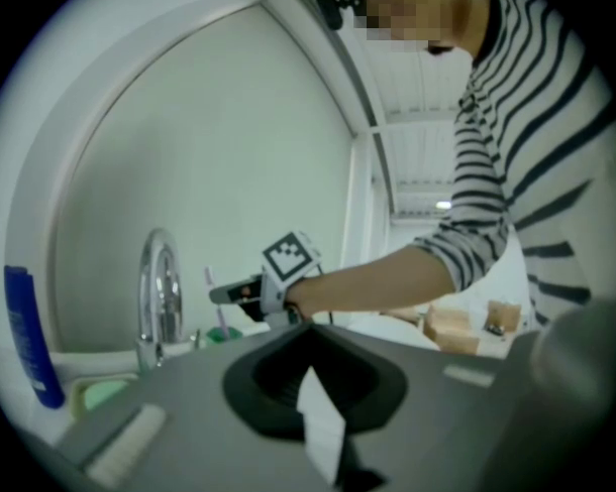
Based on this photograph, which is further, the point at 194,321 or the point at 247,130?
the point at 247,130

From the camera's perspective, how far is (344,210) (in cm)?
134.4

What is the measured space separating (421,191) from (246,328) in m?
3.35

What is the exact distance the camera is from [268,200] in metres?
0.59

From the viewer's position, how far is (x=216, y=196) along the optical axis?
0.41 m

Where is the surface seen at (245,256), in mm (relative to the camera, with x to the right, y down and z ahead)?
(-221, 38, 520)

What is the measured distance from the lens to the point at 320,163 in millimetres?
931

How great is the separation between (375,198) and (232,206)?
229.7 cm

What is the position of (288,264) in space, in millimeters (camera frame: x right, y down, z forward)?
(-25, 24, 193)

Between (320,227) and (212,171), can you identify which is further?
(320,227)

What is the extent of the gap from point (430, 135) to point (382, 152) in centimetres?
71.2

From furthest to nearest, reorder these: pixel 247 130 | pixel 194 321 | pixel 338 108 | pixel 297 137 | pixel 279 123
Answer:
pixel 338 108
pixel 297 137
pixel 279 123
pixel 247 130
pixel 194 321

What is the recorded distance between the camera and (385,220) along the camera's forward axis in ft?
9.25

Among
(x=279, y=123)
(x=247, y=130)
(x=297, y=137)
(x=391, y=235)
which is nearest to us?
(x=247, y=130)

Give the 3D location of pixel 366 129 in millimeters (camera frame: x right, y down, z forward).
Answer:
(639, -1292, 1388)

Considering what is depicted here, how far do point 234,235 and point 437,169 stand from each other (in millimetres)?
3079

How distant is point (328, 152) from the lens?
1.02 meters

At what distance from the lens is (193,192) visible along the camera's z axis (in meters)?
0.35

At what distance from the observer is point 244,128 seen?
18.04 inches

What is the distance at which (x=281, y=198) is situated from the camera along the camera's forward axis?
653mm

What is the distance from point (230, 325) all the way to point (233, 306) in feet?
0.22

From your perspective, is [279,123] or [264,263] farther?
[279,123]

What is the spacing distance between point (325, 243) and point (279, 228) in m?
0.47
